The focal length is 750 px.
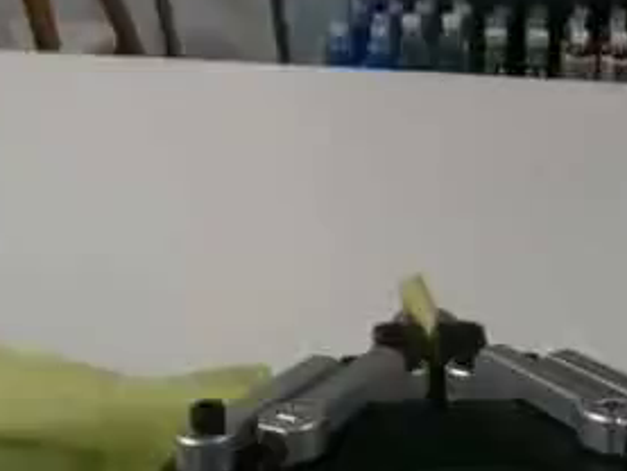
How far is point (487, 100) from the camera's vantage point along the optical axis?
21.06 inches

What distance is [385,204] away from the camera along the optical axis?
0.43m

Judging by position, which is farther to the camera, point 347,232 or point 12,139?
point 12,139

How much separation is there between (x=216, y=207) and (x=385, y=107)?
0.16 meters

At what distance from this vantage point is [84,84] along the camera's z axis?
0.63m

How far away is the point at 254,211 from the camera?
438 mm

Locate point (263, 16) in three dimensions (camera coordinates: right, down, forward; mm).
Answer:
(-133, -602, 2059)

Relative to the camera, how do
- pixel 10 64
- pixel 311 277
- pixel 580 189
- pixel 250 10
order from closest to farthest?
pixel 311 277 → pixel 580 189 → pixel 10 64 → pixel 250 10

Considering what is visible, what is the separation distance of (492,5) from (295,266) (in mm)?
1168

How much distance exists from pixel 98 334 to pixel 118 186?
141 millimetres

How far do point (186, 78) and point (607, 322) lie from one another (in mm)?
414

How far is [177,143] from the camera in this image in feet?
1.71

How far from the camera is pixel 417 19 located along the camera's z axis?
131.8 centimetres

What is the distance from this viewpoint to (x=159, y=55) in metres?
2.20

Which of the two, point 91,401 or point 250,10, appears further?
point 250,10

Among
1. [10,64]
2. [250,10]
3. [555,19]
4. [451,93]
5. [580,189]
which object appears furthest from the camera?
[250,10]

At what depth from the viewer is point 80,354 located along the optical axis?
1.155 ft

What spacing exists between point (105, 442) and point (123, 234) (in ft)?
0.52

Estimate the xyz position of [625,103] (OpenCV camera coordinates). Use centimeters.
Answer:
(22.7, -9.6, 51.5)

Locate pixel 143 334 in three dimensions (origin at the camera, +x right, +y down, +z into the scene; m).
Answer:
(-0.076, 0.044, 0.359)

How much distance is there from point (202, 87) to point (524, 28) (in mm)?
910

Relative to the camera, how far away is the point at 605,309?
33.7 centimetres

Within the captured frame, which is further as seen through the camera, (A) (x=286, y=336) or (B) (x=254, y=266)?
(B) (x=254, y=266)
